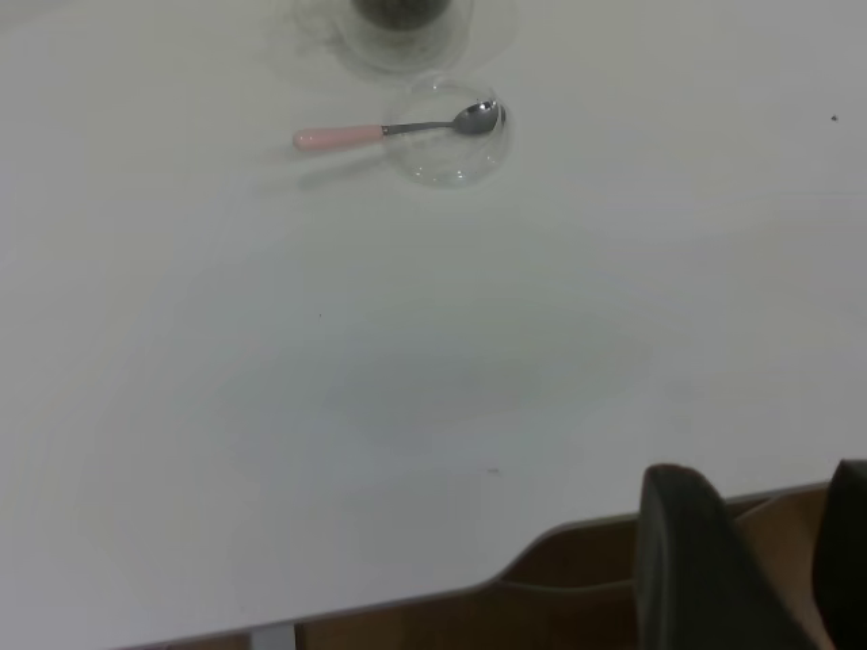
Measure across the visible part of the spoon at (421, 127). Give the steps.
Actual span ≈ 14.2 cm
Edge pixels: (296, 147), (498, 115)
Span in the image = √((498 - 296)² + (147 - 115)²) = 205 px
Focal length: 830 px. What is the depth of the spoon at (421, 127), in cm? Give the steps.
Depth = focal length · actual span / span in the image = 830 · 14.2 / 205 = 57.5 cm
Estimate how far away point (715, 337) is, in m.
0.506
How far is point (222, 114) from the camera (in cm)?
59.4
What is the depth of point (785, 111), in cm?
57.4
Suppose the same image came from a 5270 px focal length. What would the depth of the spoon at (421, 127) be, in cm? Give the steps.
Depth = focal length · actual span / span in the image = 5270 · 14.2 / 205 = 365.0 cm
